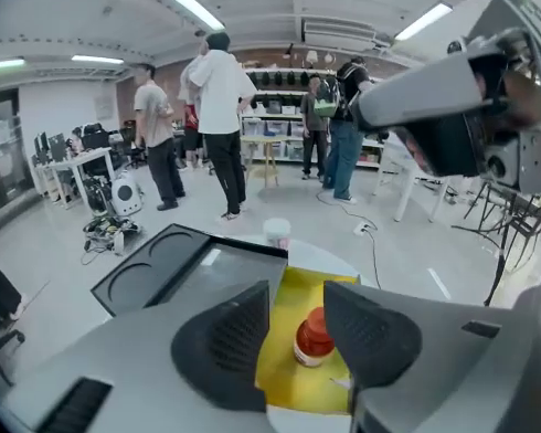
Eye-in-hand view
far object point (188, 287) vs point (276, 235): Point (276, 235).
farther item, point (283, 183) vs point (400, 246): Point (283, 183).
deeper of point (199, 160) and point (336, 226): Point (199, 160).
